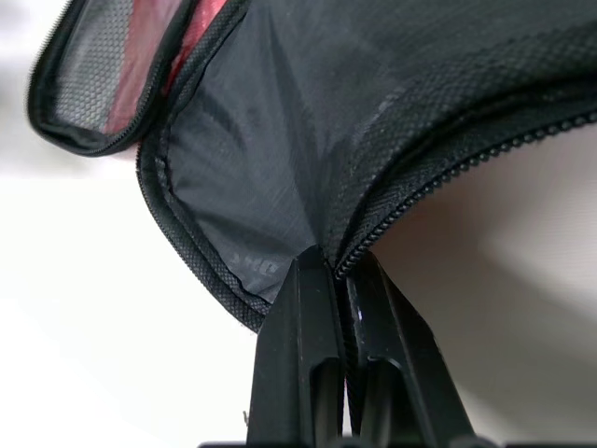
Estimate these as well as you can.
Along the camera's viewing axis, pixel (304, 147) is 11 cm out.
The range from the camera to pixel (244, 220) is 12 cm.
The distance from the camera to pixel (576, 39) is 6 cm.
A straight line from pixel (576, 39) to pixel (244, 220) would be 9 cm long.
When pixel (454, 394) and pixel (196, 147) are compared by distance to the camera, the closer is pixel (454, 394).
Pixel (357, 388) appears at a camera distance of 6 cm.
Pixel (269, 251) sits 11 cm from the camera.
